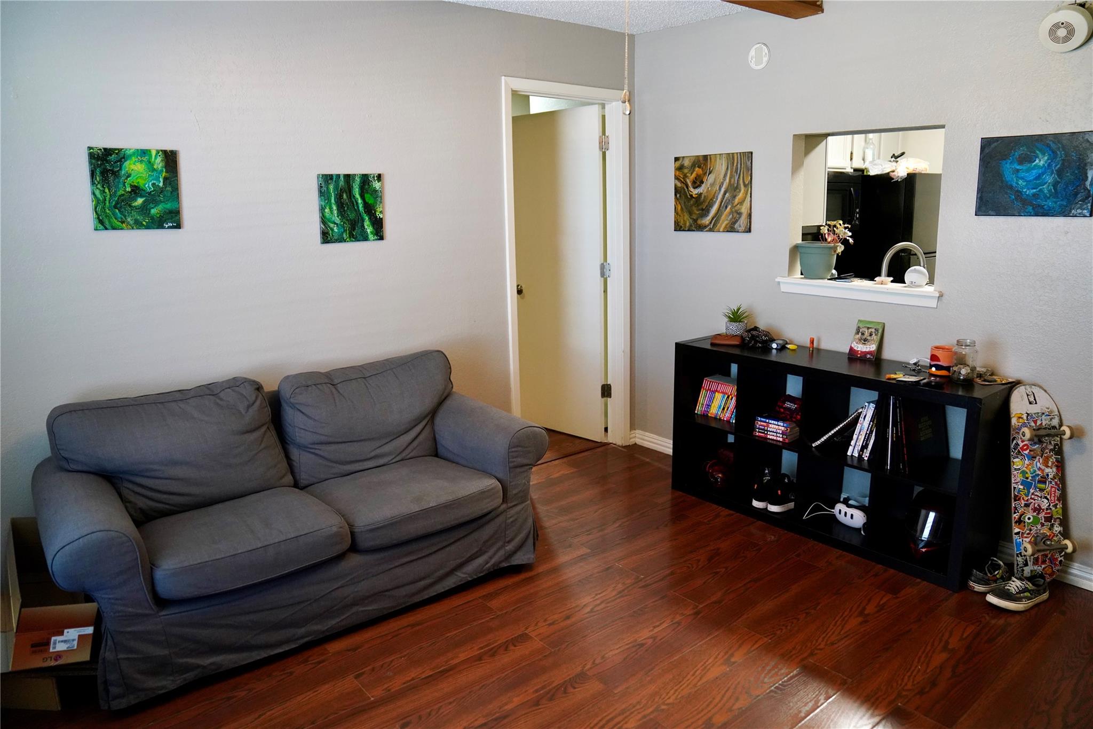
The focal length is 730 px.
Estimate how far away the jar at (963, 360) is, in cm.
288.4
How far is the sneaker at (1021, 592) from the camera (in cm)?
273.8
